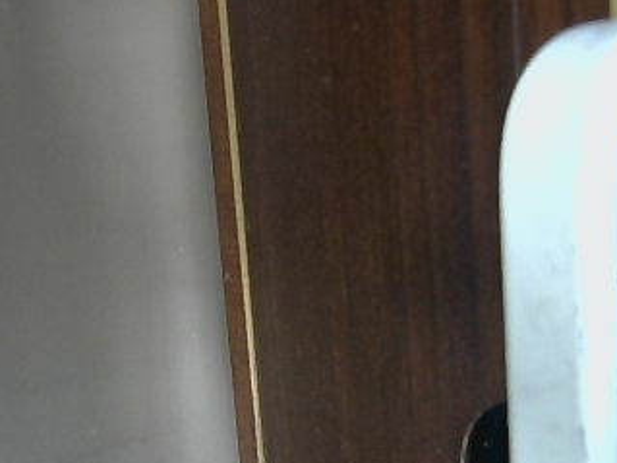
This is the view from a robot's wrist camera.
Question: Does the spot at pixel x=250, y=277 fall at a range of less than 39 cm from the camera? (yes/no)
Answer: Yes

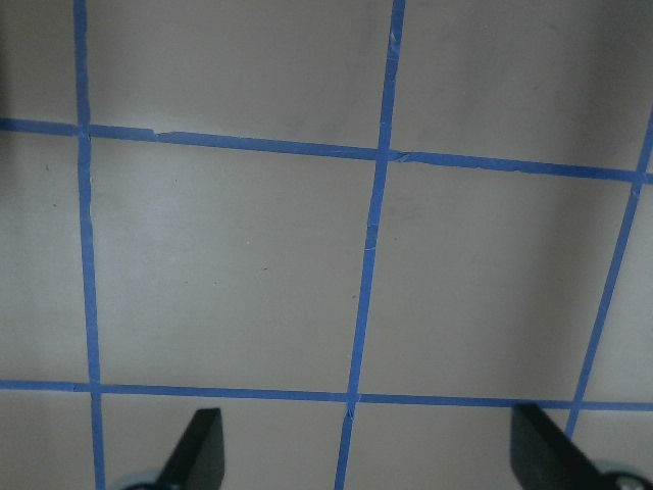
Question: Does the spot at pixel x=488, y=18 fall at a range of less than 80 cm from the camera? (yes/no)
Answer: Yes

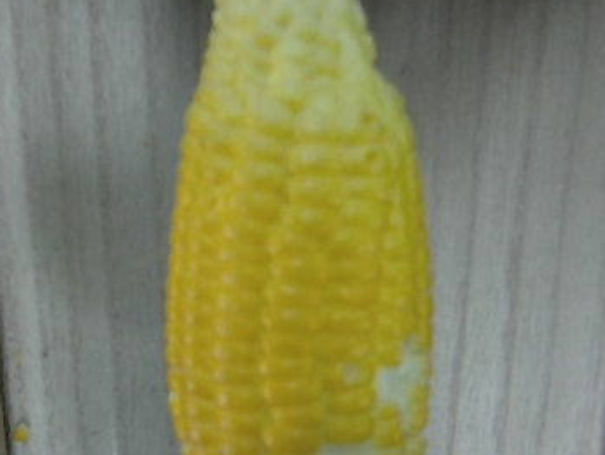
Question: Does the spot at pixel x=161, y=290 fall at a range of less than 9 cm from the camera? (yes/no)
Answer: No

